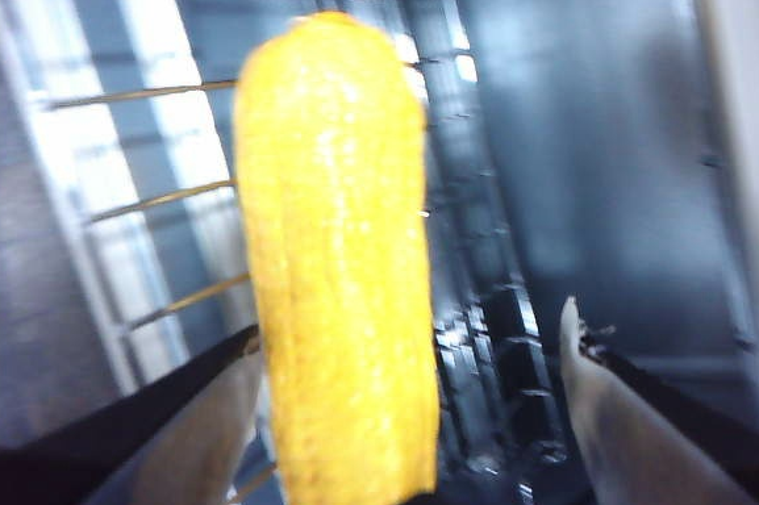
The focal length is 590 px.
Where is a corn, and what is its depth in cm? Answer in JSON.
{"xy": [334, 243], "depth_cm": 12.6}
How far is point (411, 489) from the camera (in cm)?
13.3
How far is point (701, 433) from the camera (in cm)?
8.8
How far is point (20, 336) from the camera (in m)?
0.171
